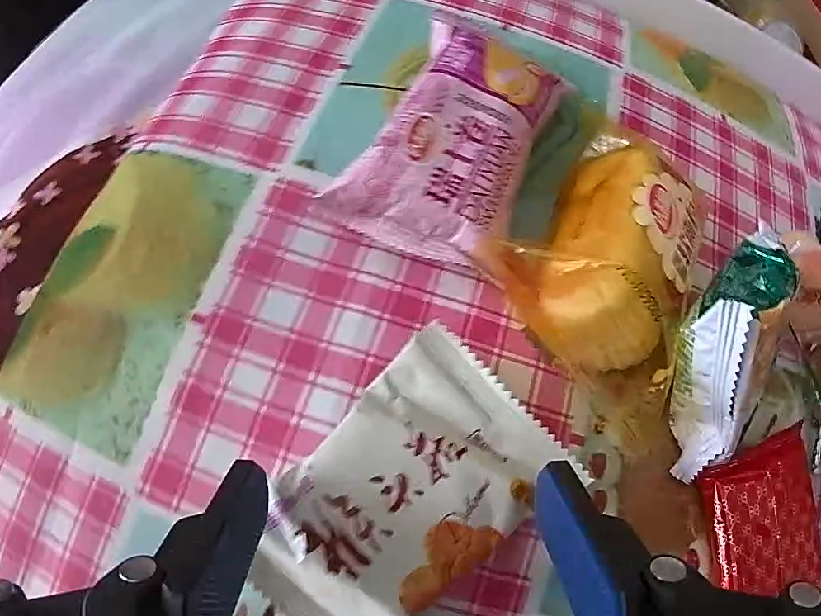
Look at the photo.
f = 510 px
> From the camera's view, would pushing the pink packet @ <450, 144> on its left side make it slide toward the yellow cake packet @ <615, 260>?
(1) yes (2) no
1
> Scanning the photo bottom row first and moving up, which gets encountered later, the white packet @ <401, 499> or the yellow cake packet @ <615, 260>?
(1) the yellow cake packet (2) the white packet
1
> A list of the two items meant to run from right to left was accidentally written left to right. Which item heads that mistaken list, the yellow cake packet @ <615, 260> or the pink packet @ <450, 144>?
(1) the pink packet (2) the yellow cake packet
1
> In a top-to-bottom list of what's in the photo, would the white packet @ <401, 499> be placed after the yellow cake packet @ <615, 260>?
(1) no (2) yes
2
